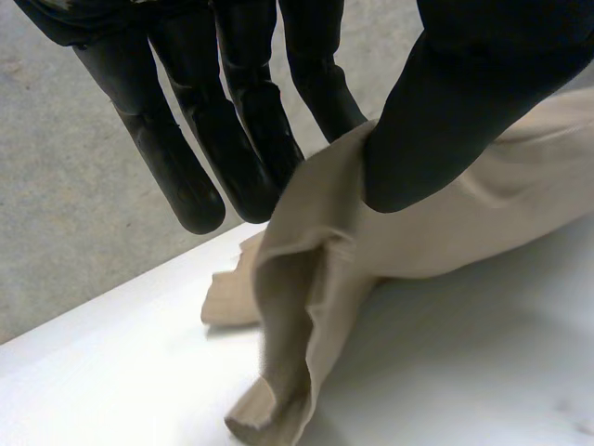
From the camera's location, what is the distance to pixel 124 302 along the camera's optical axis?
62.0cm

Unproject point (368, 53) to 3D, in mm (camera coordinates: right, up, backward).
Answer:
(174, 423, -889)

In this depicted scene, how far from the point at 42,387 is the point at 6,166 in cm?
37.8

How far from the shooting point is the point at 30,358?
21.31 inches

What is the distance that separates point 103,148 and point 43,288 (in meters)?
0.277

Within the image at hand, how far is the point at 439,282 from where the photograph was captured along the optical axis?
0.371 metres

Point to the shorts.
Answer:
(315,279)

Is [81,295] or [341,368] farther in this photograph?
[81,295]

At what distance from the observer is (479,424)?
8.93 inches

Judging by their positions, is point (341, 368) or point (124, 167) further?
point (124, 167)

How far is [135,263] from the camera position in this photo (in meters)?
0.721

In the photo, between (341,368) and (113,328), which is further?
(113,328)

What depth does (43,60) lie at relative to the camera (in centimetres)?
60.2

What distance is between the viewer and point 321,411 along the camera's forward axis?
0.921 feet

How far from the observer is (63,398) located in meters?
0.411

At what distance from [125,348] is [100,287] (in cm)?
28.1

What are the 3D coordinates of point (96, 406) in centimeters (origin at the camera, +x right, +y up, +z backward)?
(-21.1, -19.0, -37.9)

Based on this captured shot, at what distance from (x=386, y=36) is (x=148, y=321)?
84.2 centimetres
